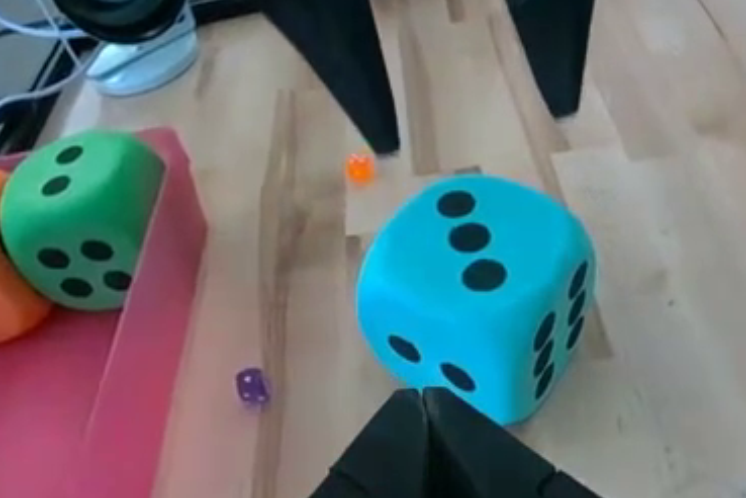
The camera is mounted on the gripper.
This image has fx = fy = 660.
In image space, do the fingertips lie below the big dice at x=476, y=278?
Yes.

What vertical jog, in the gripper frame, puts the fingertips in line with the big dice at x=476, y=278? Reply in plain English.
The gripper's vertical error to the big dice at x=476, y=278, expressed in its own frame, is 0.9 in down.

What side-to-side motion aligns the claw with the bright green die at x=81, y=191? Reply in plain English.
In the left-right direction, the bright green die at x=81, y=191 is displaced from the claw by 6.3 in to the left.

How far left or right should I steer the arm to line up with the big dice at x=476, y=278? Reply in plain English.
For the fingers to line up with the big dice at x=476, y=278, the hand should shift 1.3 in to the right.

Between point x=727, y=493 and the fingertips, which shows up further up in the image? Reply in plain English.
In the image, the fingertips appear further up.

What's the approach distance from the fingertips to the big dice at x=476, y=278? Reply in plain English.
The forward offset of the big dice at x=476, y=278 from the gripper's fingertips along the approach axis is 5.7 in.

